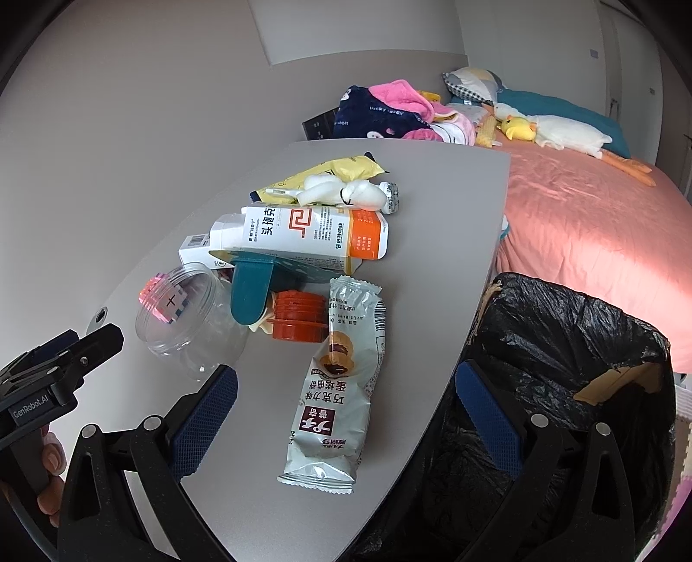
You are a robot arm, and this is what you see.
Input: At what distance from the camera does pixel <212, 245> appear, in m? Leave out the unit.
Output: 0.199
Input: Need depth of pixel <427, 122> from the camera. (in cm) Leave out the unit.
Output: 53.5
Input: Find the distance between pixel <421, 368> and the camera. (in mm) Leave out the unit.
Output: 157
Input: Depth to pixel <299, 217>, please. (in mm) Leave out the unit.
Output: 200
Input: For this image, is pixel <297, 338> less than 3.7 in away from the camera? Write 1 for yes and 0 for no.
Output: 0
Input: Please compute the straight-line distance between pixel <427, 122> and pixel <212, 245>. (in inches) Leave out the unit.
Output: 23.2
